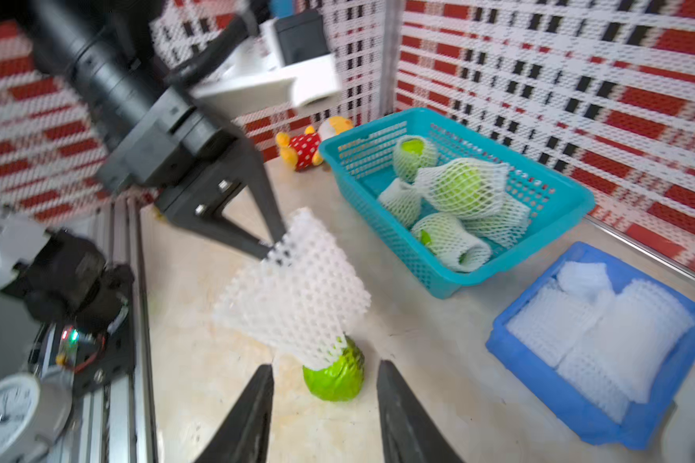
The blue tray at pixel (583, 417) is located 0.319 meters from the end effector's fingertips.
